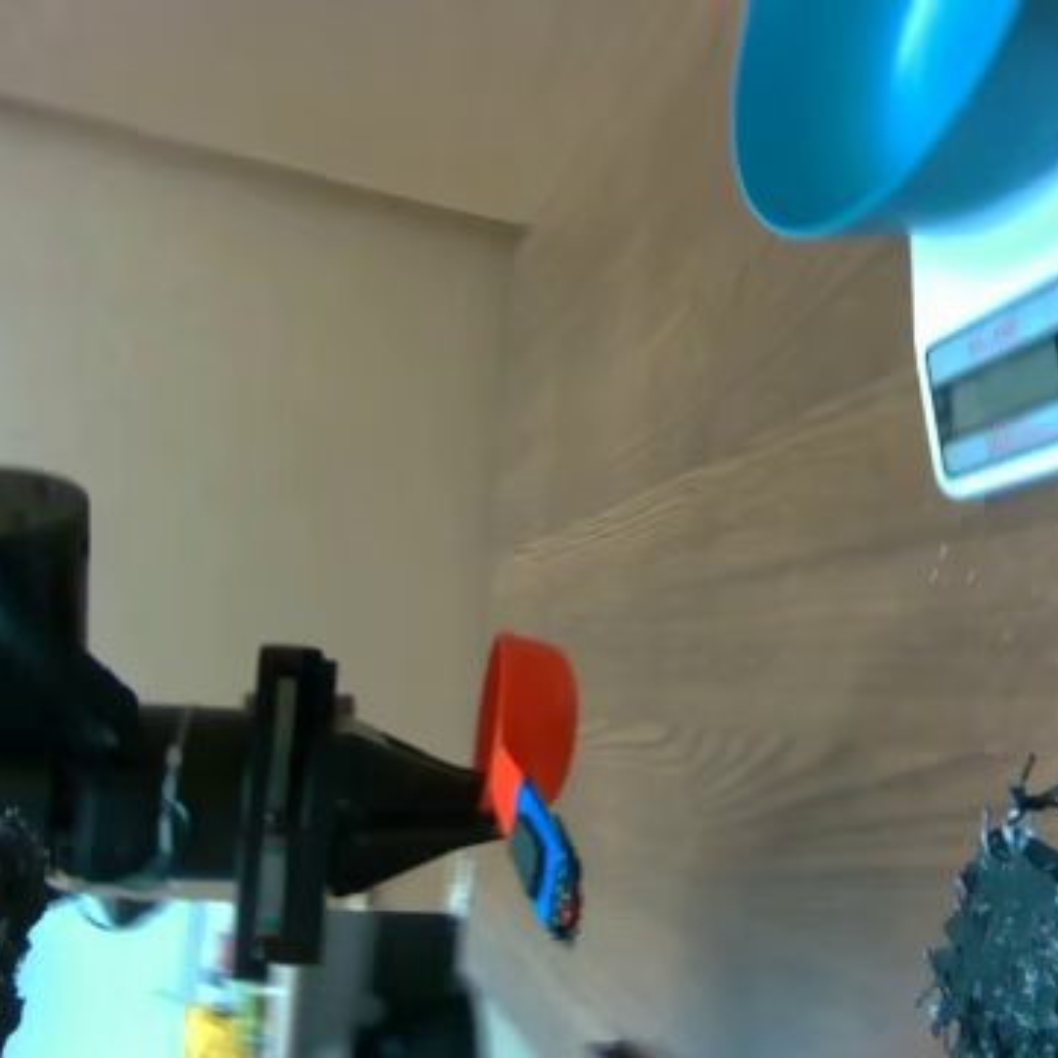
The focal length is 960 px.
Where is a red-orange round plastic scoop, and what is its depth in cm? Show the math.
Pixel: (530, 692)
Endpoints: (480, 715), (573, 726)
Size in pixels = sqrt((573 - 480)**2 + (726 - 715)**2) = 94 px
Physical size ~ 3.1 cm
Distance = focal length * physical size / size in pixels = 960 * 3.1 / 94 = 31.7 cm
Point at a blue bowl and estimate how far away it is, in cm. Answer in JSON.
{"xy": [915, 101], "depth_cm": 36.9}
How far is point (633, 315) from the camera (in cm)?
73.3
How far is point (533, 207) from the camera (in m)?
1.013
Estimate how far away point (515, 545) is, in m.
0.960
